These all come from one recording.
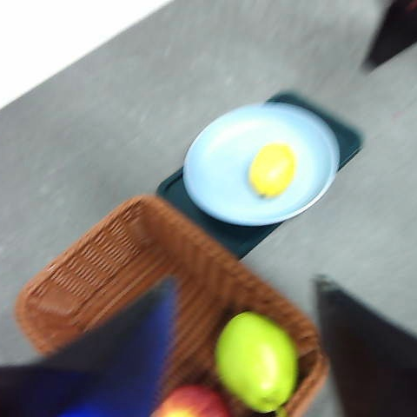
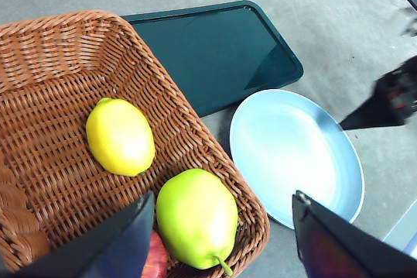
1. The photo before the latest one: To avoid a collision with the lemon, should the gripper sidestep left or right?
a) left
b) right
a) left
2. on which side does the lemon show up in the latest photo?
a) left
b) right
a) left
